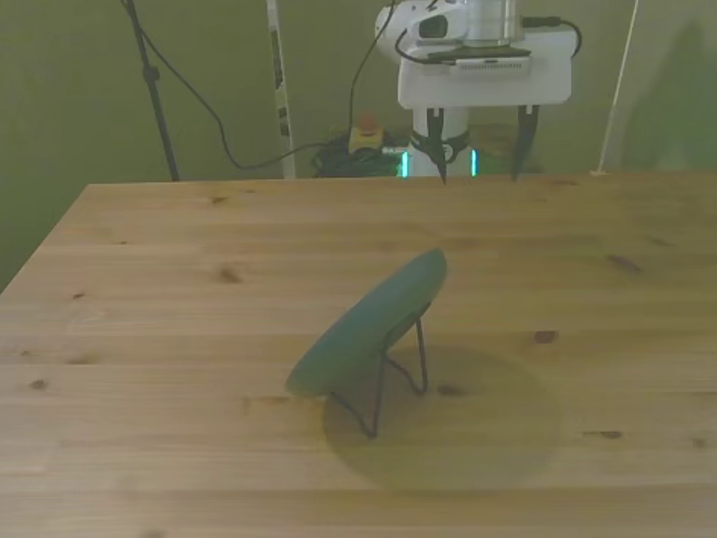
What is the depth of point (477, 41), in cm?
63.1
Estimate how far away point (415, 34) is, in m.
0.643
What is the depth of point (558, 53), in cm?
65.1
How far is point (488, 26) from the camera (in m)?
0.621
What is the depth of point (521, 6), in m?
0.627
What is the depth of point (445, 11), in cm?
63.3
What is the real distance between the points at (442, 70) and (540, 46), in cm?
10.7
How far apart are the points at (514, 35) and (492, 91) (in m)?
0.067
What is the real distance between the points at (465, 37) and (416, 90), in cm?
8.2
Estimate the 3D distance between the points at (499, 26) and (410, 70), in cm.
10.6
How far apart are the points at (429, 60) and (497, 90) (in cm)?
8.5
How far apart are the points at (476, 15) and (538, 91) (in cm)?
11.7
